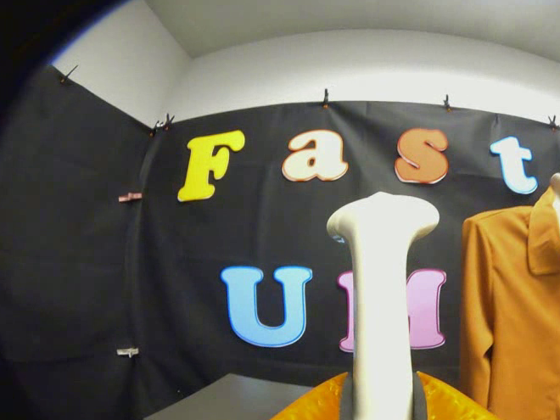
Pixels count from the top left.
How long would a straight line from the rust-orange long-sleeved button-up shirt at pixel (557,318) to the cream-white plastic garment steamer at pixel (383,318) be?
34.4 centimeters
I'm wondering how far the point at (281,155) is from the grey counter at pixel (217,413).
90.8 centimeters
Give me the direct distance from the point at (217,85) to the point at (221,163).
59.5 centimeters
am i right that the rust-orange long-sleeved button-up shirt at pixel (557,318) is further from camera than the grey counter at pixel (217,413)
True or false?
False
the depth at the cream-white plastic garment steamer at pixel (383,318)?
11.5 centimeters
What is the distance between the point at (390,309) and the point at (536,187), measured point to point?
111.3 centimeters
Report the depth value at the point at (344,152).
96.6 centimeters
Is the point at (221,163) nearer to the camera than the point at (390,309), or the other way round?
The point at (390,309)
